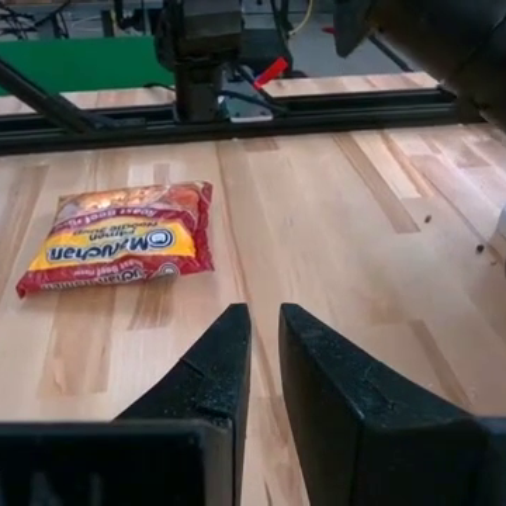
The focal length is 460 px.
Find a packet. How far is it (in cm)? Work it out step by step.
Location: (127, 236)
Edges: (42, 246), (206, 224)
Apparent size = √((206 - 42)² + (246 - 224)²) = 165 px
Actual size ≈ 12.9 cm
Depth = focal length × actual size / apparent size = 460 × 12.9 / 165 = 36.0 cm
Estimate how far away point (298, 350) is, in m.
0.083
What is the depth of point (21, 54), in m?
1.359
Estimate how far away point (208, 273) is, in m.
0.365
